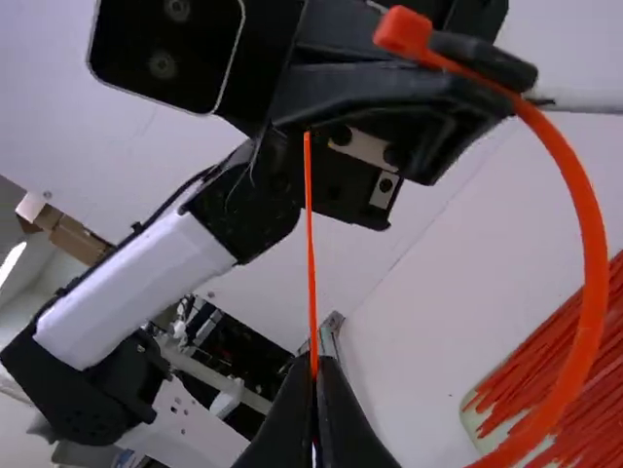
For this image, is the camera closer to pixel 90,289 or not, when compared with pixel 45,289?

Yep

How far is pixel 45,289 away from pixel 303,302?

195.2 in

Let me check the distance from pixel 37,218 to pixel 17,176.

80.3 in

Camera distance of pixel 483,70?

2.7 in

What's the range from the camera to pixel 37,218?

95.0 in

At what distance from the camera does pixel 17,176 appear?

29.3 in

